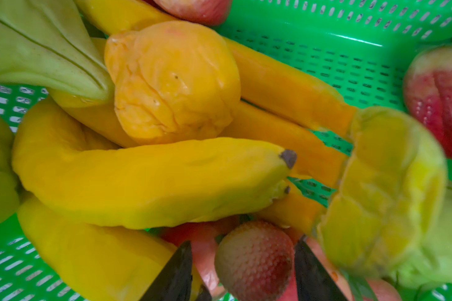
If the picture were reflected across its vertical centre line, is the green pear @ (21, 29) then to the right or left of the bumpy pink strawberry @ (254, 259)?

right

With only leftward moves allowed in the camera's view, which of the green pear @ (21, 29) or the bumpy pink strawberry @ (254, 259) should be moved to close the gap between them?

the bumpy pink strawberry

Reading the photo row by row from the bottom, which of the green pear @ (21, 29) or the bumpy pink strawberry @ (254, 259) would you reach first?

the bumpy pink strawberry

